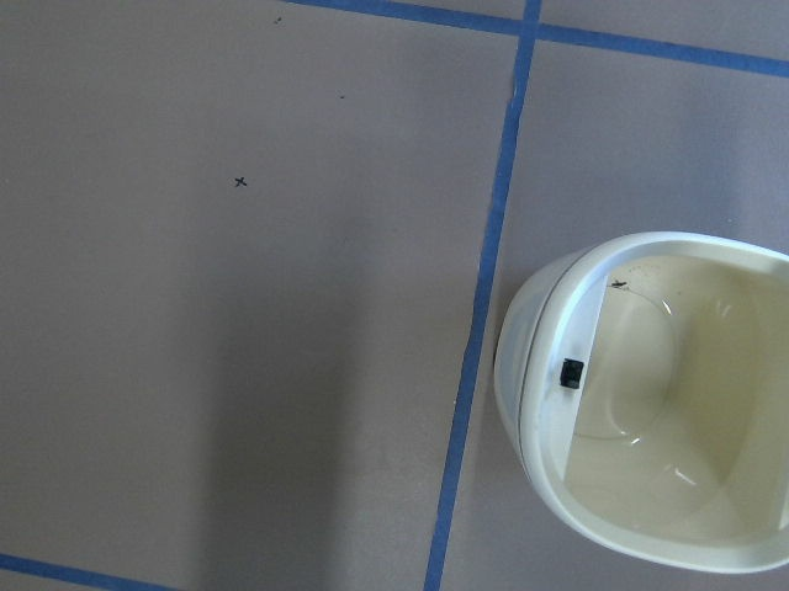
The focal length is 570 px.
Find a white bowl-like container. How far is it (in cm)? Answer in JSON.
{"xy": [656, 452], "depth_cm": 34.9}
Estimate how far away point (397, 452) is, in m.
0.367
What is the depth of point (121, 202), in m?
0.371
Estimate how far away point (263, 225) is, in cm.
36.8
